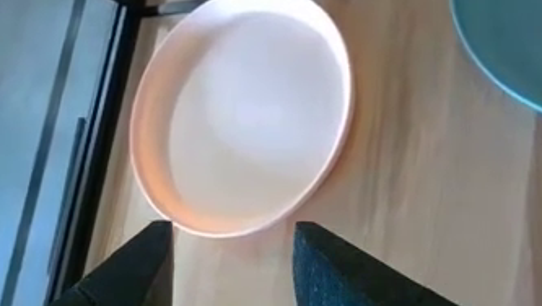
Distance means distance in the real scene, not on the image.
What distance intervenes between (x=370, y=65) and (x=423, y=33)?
37 mm

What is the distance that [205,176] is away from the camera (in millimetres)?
399

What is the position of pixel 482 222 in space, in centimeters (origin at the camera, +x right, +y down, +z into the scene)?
(11.1, 3.7, 30.1)

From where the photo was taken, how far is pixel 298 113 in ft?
1.22

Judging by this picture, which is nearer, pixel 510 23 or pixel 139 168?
pixel 510 23

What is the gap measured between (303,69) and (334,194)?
93mm

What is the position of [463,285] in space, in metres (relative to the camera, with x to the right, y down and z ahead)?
(0.101, 0.071, 0.298)

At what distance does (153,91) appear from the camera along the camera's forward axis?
43.0 centimetres

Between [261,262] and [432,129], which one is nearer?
[432,129]

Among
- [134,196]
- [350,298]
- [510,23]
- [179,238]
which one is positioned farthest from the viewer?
[134,196]

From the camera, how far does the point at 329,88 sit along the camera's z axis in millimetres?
363

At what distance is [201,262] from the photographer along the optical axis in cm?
38.3

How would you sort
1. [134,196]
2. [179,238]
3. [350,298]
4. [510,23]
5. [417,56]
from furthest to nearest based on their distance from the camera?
[134,196] → [179,238] → [417,56] → [510,23] → [350,298]

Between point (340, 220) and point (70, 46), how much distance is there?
6.252 feet

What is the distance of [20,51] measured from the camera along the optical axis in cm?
217.6

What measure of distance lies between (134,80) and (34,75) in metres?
1.84

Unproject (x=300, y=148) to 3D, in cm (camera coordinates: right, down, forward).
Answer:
(1.8, -0.3, 36.6)

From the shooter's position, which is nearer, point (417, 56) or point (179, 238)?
point (417, 56)

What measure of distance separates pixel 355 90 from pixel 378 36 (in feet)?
0.12

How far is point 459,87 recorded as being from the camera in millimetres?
324

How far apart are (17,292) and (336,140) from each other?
183.6cm

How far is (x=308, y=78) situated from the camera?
0.37 meters

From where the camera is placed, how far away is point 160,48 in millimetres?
428
